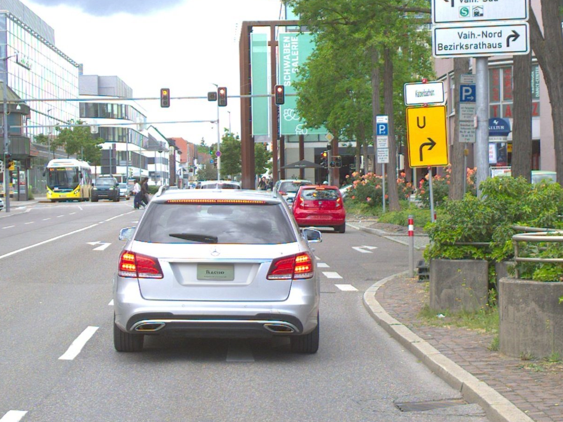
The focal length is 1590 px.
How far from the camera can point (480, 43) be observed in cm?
2478

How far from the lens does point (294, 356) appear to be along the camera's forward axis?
13910 millimetres

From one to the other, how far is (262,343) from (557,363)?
2.38 meters

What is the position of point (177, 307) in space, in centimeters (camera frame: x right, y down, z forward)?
(-85, 78, 1295)

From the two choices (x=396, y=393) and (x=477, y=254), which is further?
(x=477, y=254)

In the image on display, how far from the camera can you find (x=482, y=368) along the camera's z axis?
41.1 ft

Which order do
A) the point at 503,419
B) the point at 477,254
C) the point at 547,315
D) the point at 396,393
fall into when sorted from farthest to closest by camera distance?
the point at 477,254
the point at 547,315
the point at 396,393
the point at 503,419

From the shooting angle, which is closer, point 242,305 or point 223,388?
point 223,388

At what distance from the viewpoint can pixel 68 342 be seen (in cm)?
1485

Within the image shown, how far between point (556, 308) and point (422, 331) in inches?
128

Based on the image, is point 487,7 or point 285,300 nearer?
point 285,300

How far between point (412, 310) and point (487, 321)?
2339mm

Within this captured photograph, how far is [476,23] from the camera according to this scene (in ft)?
81.4

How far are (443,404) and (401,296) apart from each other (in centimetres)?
975

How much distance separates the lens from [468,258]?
17.3 m

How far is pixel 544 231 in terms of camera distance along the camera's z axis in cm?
1582

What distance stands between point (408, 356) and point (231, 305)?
2.00 m

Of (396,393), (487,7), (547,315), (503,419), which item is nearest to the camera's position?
(503,419)

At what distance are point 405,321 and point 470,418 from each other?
6596 millimetres

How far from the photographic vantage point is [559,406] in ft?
33.6

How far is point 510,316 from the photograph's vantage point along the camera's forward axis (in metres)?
15.8

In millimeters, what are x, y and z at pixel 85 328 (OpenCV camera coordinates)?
(-2031, 1208, 16458)

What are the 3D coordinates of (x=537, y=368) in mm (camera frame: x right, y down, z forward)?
(1980, 1213, 12303)
